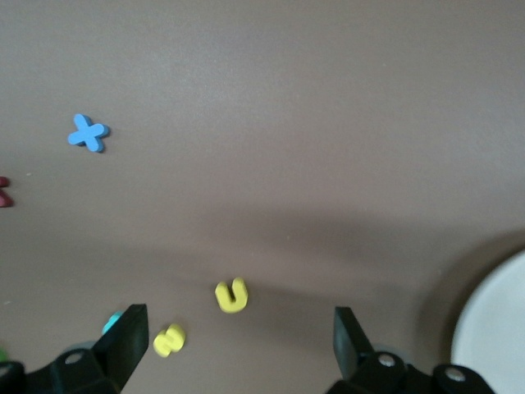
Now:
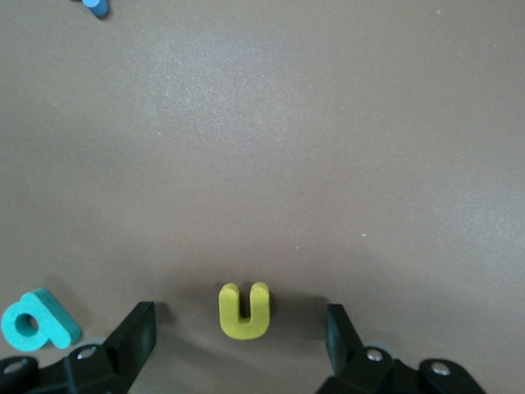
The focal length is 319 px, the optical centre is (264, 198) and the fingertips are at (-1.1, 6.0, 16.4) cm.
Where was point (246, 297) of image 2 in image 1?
[232, 286]
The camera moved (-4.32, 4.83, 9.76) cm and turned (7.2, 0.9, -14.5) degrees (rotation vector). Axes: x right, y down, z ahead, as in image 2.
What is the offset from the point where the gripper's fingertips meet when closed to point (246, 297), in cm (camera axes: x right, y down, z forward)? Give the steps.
Match in image 1: (232, 286)
Lens distortion: small
With the camera's turn undone = (232, 286) rotated by (-7.2, -0.9, 14.5) degrees = (198, 319)
Parallax in x = 198 − 246 = -48 px
Pixels from centre = 198 − 264 = -66 px
Depth = (focal length × move right − pixels from centre × move ahead) / parallax = (319 × (-4.32) − (-66) × 9.76) / (-48) = (-1378.08 − (-644.16)) / (-48) = -733.92 / (-48) = 15.3 cm
Right of the camera = (x − centre x) × depth / focal length = (246 − 264) × 15.3 / 319 = -0.9 cm
Down from the camera = (y − centre y) × depth / focal length = (297 − 198) × 15.3 / 319 = 4.7 cm
Offset = (right, down, depth) − fingertips = (-0.9, 4.7, 15.3) − (-1.1, 6.0, 16.4) = (0.2, -1.3, -1.1) cm
Between the fingers? maybe
